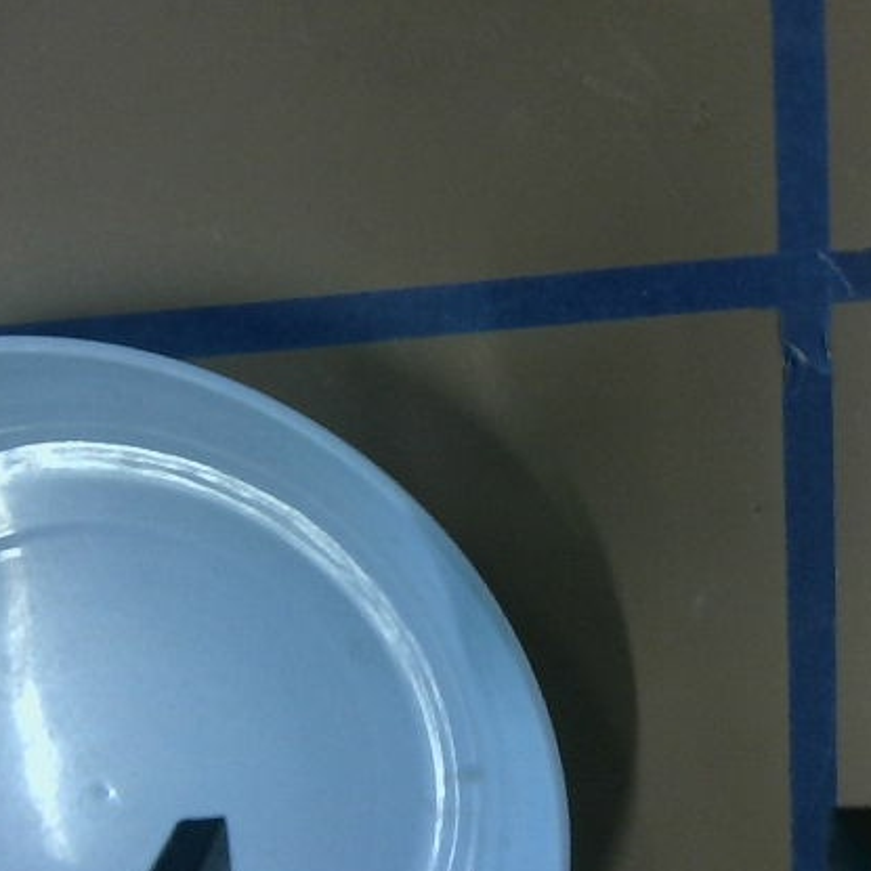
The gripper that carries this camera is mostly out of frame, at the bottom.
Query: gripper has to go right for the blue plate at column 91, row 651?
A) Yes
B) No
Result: B
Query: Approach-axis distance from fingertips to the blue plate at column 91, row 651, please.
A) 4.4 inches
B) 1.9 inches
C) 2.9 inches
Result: B
